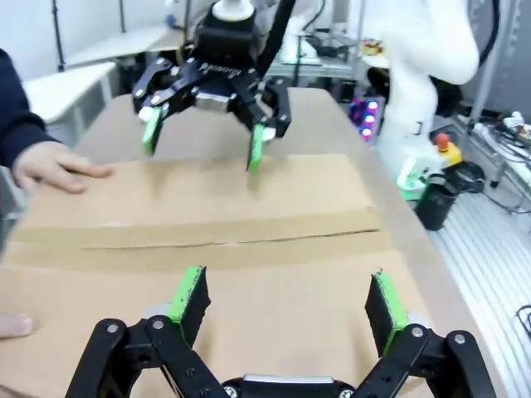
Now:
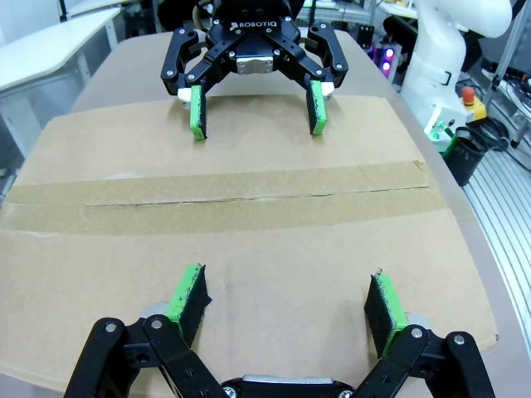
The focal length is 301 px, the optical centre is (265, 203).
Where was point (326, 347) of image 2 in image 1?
[275, 364]
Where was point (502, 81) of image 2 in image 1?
[477, 124]
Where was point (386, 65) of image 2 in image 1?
[369, 117]
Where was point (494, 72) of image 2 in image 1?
[468, 116]
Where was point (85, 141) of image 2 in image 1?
[82, 192]
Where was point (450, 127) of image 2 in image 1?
[424, 175]
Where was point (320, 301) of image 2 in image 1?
[271, 327]
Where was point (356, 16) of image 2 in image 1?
[339, 71]
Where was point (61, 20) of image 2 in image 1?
[59, 69]
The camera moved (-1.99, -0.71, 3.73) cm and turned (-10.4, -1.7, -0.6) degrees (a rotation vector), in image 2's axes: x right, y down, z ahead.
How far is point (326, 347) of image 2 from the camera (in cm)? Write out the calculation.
Match in image 1: (275, 364)
Lens distortion: too large to triangulate
Depth by eye ≈ 13.2 cm
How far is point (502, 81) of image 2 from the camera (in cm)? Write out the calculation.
Match in image 1: (477, 124)
Lens distortion: too large to triangulate
Depth by eye ≈ 66.2 cm
